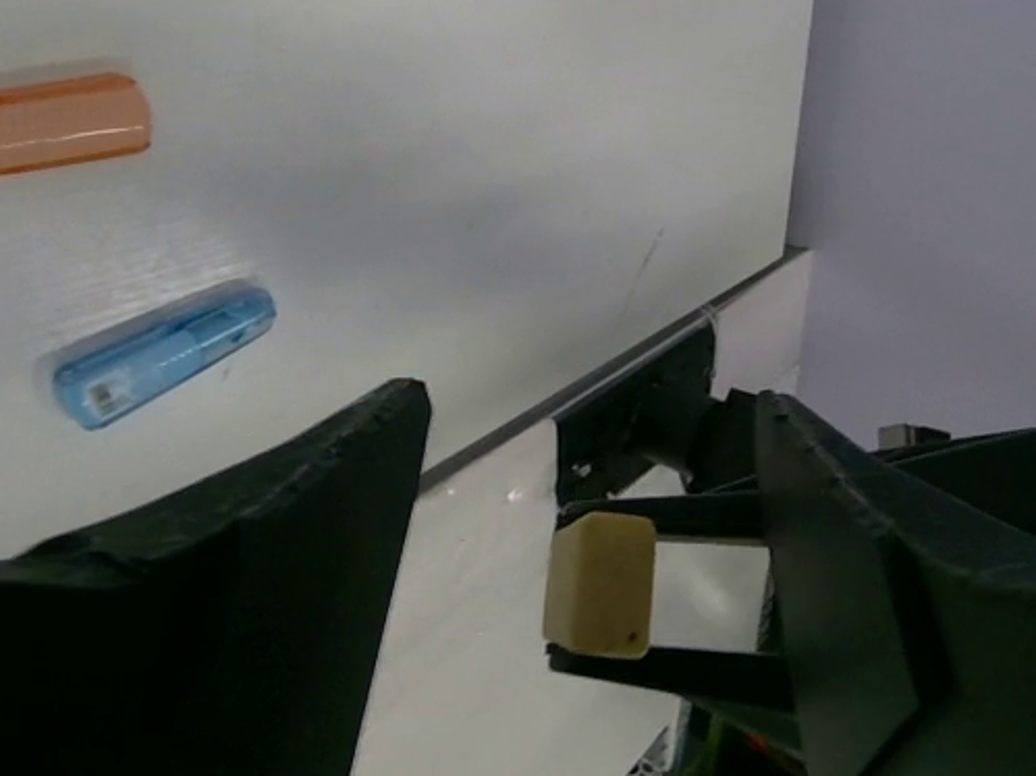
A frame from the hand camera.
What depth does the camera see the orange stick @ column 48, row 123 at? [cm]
25.8 cm
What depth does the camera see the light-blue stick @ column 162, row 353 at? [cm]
30.9 cm
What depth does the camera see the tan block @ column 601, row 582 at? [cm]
13.5 cm
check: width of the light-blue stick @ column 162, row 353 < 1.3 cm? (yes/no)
no
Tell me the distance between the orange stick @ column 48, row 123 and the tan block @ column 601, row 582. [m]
0.242 m
